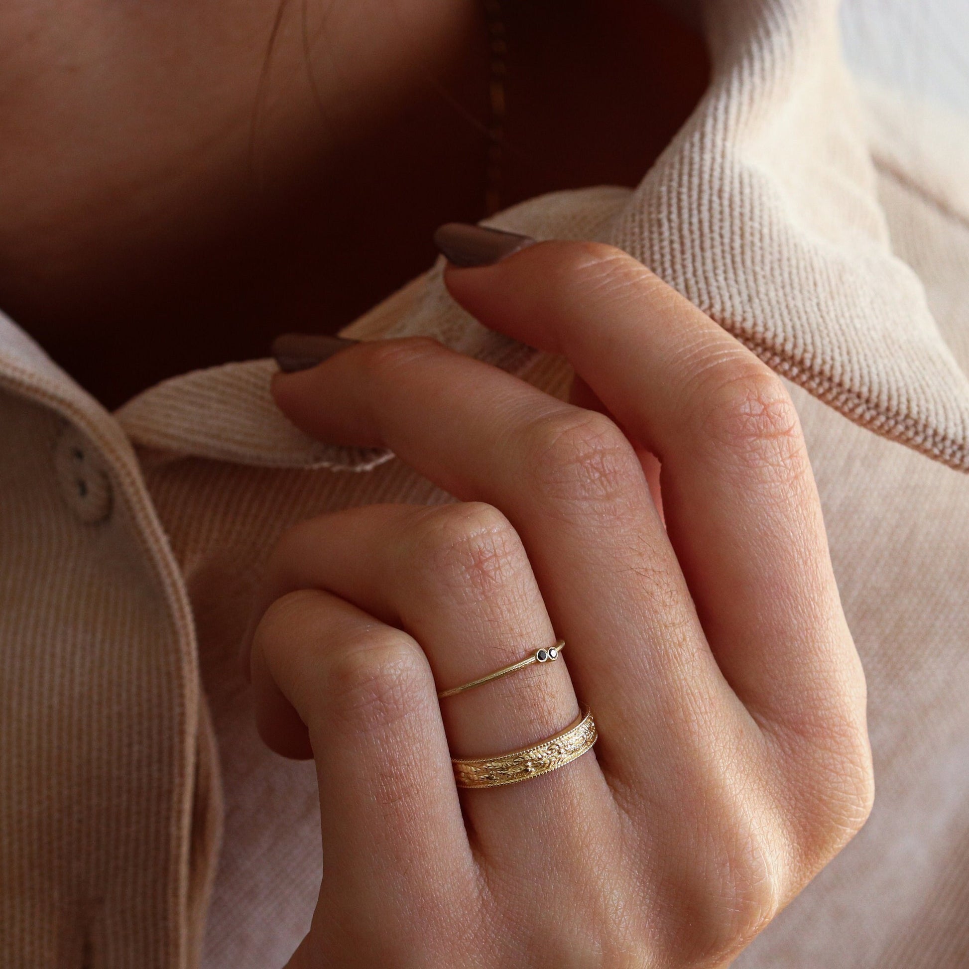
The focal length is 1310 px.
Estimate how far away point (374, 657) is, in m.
0.165
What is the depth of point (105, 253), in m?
0.239
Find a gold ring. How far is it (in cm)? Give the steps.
Position in the image: (528, 757)
Edges: (456, 782), (598, 734)
Apparent size = √((598 − 456)² + (782 − 734)²) = 150 px
True size ≈ 1.9 cm
Distance = focal length × true size ÷ apparent size = 1310 × 1.9 ÷ 150 = 16.6 cm
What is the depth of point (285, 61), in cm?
22.3
